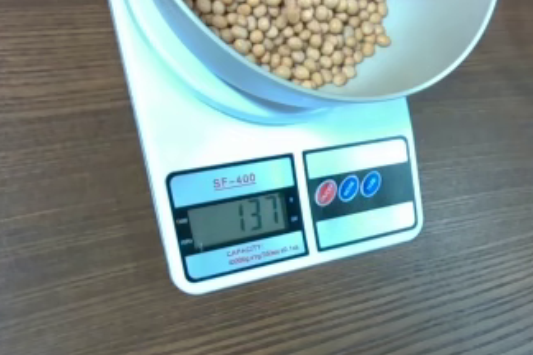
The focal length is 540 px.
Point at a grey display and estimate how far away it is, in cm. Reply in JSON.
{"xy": [234, 221], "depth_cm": 27.3}
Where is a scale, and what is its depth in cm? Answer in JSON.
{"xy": [285, 181], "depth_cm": 28.2}
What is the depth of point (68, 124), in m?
0.259
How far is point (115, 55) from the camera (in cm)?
26.8
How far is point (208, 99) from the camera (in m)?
0.254
